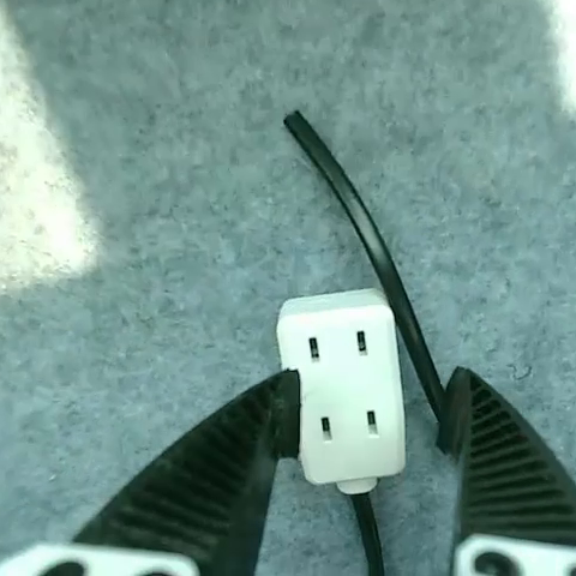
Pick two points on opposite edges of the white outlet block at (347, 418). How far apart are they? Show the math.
Real size ≈ 5.7 cm
Endpoints: (331, 294), (358, 493)
Size in the image = √((358 - 331)² + (493 - 294)²) = 201 px
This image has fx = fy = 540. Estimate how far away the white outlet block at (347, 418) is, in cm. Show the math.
Distance = focal length × real size / size in the image = 540 × 5.7 / 201 = 15.3 cm
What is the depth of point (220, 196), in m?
0.155
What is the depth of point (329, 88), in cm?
15.2
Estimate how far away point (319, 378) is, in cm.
14.6
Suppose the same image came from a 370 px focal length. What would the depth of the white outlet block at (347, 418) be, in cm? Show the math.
Distance = focal length × real size / size in the image = 370 × 5.7 / 201 = 10.5 cm
